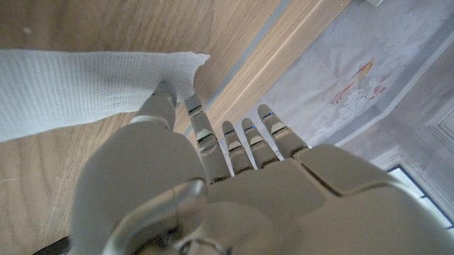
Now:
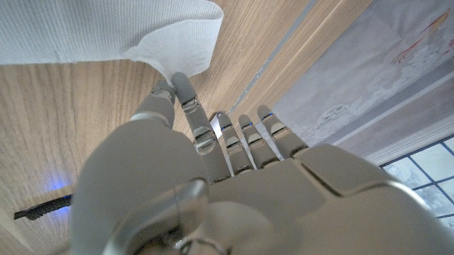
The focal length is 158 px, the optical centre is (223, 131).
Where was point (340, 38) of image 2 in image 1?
[287, 72]
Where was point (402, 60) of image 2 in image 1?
[339, 101]
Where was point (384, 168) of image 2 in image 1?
hidden
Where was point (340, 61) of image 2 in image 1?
[287, 95]
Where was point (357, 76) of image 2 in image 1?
[302, 112]
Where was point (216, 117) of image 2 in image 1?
hidden
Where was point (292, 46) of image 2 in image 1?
[235, 88]
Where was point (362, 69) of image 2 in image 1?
[306, 105]
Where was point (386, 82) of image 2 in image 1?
[327, 120]
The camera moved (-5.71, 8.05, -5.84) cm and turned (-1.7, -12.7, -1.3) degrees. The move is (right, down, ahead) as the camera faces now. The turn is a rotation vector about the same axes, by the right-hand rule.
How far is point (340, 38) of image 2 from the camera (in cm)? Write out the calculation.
Same point in image 1: (287, 72)
Lens distortion: small, but non-square pixels can throw off triangulation
Estimated depth ≈ 43.5 cm
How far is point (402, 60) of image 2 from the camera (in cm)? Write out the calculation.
Same point in image 1: (339, 101)
Lens distortion: small, but non-square pixels can throw off triangulation
Estimated depth ≈ 36.6 cm
